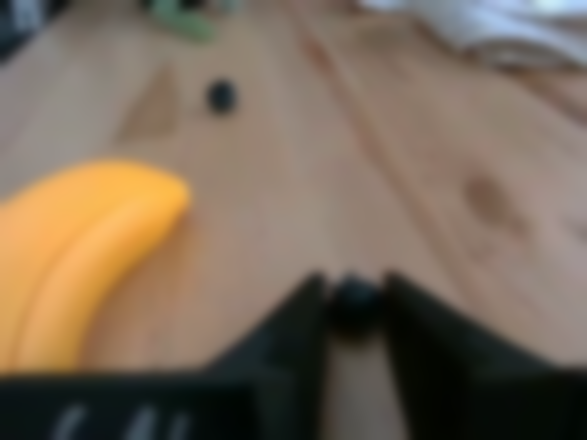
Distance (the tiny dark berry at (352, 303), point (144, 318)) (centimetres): 6
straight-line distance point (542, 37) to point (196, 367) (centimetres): 24
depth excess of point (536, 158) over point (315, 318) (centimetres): 8
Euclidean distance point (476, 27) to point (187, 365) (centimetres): 23
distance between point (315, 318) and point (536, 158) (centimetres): 13
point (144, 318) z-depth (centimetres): 11
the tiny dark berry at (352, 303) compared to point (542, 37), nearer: tiny dark berry at (352, 303)
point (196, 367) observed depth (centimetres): 10
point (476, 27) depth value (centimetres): 22
